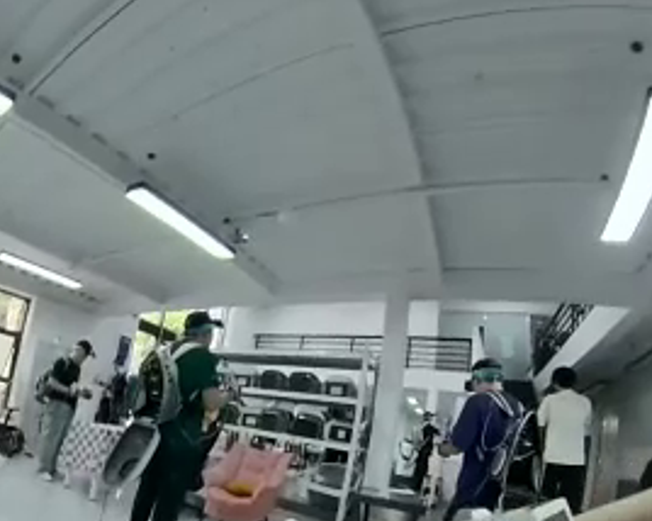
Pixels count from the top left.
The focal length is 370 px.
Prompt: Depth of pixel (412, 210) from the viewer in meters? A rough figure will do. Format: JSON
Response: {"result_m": 2.9}

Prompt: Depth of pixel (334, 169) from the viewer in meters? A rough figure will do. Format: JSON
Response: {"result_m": 2.7}

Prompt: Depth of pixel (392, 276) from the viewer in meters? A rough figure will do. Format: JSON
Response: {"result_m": 4.1}

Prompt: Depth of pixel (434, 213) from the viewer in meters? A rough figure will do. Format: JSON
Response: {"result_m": 3.1}

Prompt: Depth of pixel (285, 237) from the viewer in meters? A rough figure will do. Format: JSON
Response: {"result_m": 3.5}

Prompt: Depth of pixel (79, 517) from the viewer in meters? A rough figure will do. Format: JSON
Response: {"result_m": 1.9}

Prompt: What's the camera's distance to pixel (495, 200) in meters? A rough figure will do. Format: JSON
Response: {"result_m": 2.9}

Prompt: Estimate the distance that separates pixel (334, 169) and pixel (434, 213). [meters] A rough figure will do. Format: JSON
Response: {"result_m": 0.9}

